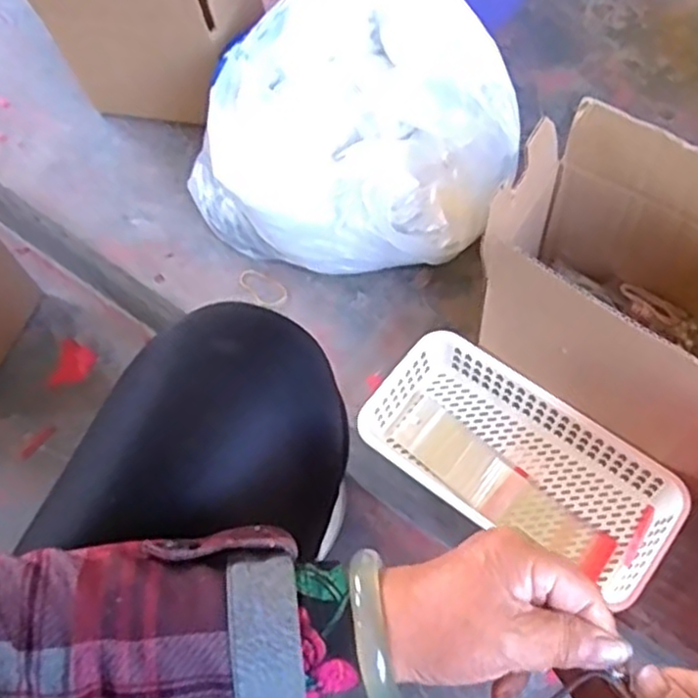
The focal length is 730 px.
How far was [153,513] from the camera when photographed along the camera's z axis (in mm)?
394

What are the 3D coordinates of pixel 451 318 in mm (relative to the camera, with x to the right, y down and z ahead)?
(103, -30, 717)

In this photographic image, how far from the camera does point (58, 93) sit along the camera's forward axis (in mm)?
911

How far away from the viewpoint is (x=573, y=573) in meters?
0.315

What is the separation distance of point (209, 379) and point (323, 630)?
0.523 feet

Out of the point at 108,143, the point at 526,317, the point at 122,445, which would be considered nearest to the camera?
the point at 122,445

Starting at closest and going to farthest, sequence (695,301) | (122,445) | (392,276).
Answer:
(122,445)
(695,301)
(392,276)

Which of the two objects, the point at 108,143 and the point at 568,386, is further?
the point at 108,143

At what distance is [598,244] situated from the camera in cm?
64.5

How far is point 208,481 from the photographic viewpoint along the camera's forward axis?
0.405 meters

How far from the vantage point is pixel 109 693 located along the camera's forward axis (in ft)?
0.992

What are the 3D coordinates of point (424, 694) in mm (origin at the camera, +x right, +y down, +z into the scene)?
(78, 356, 736)

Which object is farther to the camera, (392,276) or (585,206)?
(392,276)

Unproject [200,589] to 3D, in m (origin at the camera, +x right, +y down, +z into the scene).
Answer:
(-0.066, 0.107, 0.327)

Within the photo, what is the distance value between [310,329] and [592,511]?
12.37 inches

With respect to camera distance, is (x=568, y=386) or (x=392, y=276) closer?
(x=568, y=386)

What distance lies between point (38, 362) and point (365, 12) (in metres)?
0.604

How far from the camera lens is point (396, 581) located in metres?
0.324

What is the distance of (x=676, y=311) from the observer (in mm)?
628

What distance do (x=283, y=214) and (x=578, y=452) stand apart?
33.9 cm

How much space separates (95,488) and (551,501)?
39.0 centimetres

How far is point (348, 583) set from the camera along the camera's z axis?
327mm

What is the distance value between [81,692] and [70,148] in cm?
71.3
